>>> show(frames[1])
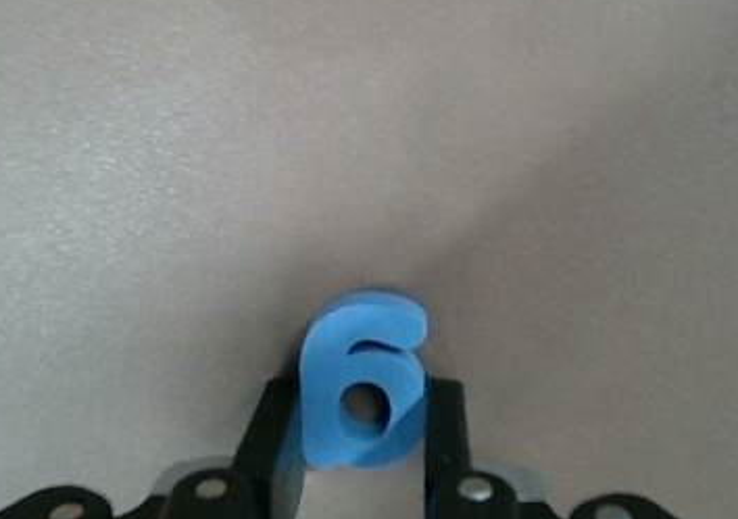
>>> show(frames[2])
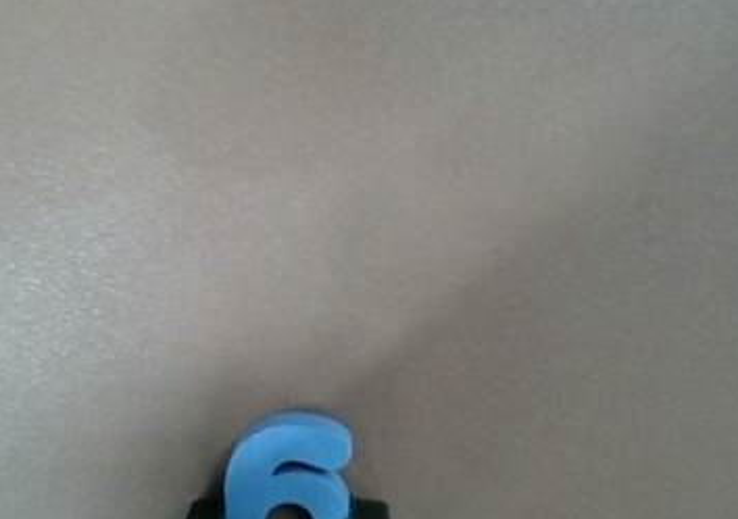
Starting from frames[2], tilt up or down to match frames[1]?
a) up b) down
b
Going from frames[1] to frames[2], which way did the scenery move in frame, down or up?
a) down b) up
a
